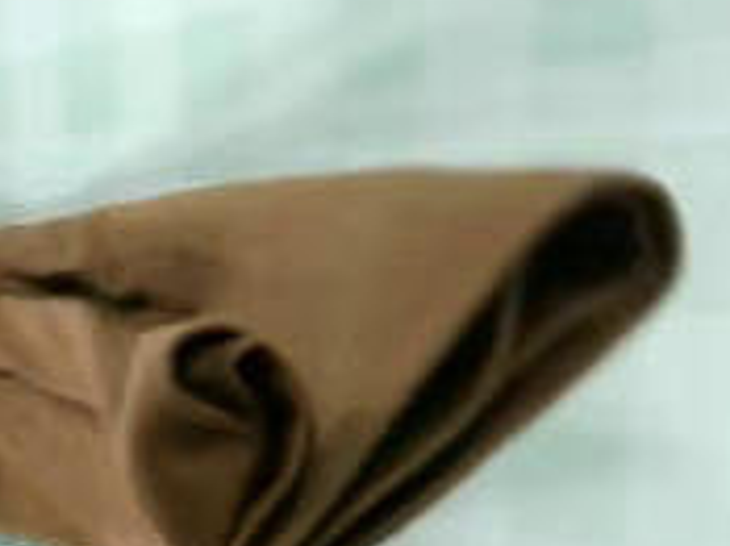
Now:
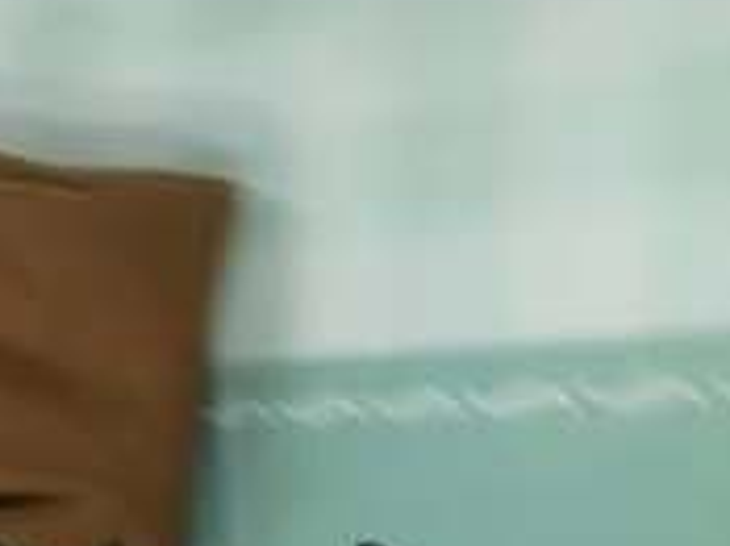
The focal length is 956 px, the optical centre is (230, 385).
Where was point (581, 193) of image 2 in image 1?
[632, 504]
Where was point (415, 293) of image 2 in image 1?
out of view
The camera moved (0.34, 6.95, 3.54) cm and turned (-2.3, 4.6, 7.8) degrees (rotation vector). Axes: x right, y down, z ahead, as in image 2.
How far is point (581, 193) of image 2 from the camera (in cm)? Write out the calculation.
Match in image 1: (632, 504)
Lens distortion: small
Without the rotation = (632, 504) rotated by (2.3, -4.6, -7.8) degrees = (553, 414)
Parallax in y = 414 - 193 = 221 px
Pixels from centre = 414 - 385 = 29 px
Depth = (focal length × move down - pixels from centre × move ahead) / parallax = (956 × 6.95 - 29 × 3.54) / 221 = (6644.2 - 102.66) / 221 = 6541.54 / 221 = 29.6 cm
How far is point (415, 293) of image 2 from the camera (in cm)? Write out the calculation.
Match in image 1: out of view, so can't triangulate
Depth by eye ≈ 33.0 cm
